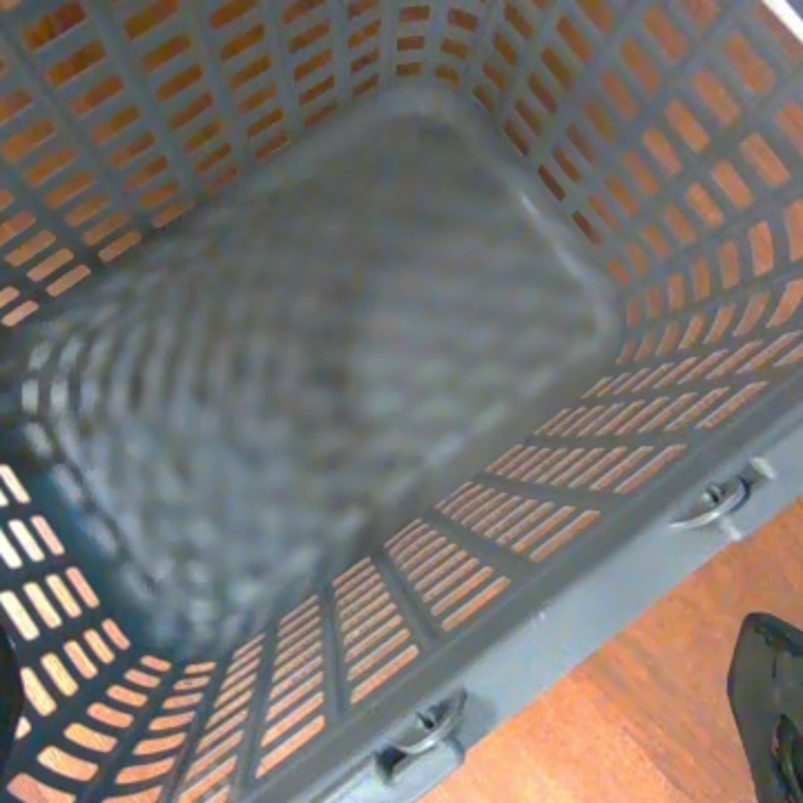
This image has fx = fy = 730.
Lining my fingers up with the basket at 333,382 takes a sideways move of 0.031 m left.
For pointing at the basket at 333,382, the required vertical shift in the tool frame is down.
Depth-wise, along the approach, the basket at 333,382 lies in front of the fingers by 0.340 m.
